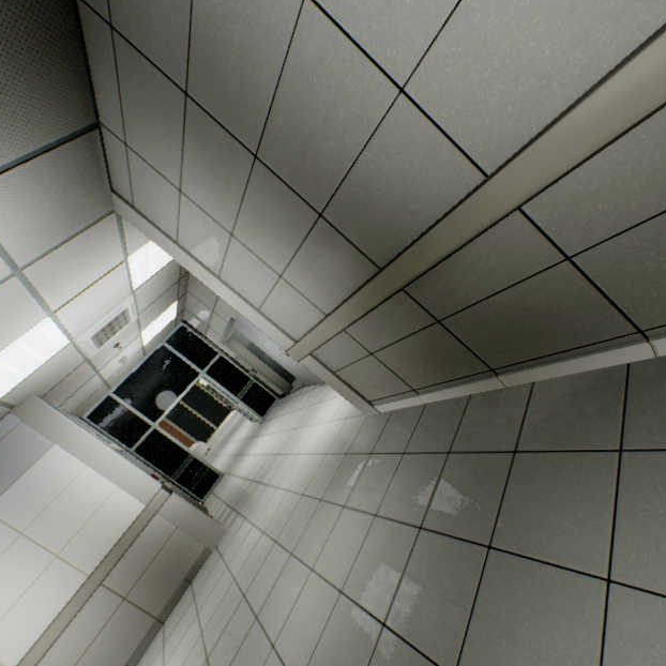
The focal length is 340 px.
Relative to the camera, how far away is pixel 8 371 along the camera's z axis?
377 centimetres

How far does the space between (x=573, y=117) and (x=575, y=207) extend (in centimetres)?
35

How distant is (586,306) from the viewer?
1580 millimetres

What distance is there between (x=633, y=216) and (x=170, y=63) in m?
2.25

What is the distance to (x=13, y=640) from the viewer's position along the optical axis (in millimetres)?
3940

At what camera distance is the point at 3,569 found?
407 centimetres

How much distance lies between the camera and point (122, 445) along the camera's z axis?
301 inches

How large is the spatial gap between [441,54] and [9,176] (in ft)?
8.64

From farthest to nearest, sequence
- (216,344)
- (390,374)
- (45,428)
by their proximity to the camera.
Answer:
(216,344) → (45,428) → (390,374)

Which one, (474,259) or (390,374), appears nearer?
(474,259)

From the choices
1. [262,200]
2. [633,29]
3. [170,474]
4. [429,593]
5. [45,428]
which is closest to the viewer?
[633,29]

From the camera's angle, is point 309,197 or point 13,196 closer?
point 309,197

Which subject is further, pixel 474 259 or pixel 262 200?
pixel 262 200

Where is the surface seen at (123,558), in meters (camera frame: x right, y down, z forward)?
(-2.77, 2.98, 4.56)

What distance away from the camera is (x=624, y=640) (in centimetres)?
104

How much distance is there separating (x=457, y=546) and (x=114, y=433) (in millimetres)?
8177

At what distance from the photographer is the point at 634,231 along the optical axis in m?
1.27

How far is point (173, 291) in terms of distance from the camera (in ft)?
21.7

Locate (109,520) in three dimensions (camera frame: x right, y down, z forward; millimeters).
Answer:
(-2987, 2513, 4613)

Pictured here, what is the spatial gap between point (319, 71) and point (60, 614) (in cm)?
611

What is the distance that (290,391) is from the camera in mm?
8725

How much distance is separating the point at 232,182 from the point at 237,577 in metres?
3.85

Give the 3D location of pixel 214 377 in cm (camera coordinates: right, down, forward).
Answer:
(-307, 115, 892)
